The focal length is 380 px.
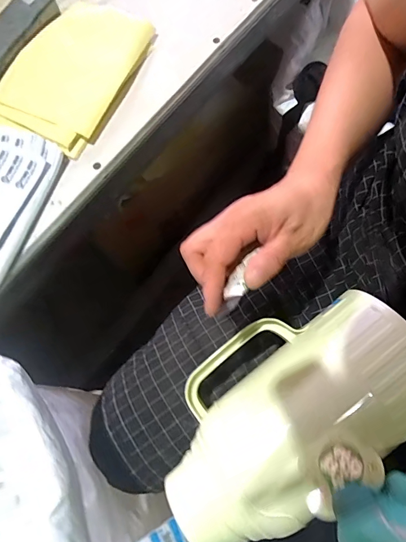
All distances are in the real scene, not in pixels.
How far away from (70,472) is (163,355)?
135mm

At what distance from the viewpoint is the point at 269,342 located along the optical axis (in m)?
0.396

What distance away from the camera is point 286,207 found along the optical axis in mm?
301

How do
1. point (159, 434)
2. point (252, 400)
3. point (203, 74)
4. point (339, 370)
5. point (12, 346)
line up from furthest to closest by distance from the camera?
point (12, 346)
point (203, 74)
point (159, 434)
point (252, 400)
point (339, 370)

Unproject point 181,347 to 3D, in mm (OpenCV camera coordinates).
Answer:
(-21, 83, 406)

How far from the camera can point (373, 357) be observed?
0.291 meters

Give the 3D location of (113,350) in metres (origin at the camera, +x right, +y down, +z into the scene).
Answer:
(-0.206, 0.191, 0.920)

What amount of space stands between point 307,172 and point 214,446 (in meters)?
0.250

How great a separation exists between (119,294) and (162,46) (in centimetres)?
54.2

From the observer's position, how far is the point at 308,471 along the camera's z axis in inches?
9.43

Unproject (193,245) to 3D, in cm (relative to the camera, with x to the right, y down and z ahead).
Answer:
(-0.6, -2.1, 32.3)

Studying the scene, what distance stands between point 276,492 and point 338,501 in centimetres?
6.7

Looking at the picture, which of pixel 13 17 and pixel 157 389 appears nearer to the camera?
pixel 157 389

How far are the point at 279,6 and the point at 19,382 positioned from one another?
62.5cm

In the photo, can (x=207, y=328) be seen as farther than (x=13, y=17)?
No

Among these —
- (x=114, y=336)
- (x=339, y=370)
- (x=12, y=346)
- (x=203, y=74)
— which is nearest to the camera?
(x=339, y=370)

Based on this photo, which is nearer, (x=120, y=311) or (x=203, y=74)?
(x=203, y=74)

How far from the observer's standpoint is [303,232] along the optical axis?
0.996ft

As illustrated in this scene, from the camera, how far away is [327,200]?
0.315 metres

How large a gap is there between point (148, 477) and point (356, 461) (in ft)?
0.734

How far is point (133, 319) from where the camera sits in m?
0.936

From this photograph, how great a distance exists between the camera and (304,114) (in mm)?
679

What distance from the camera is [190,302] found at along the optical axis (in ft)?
1.497
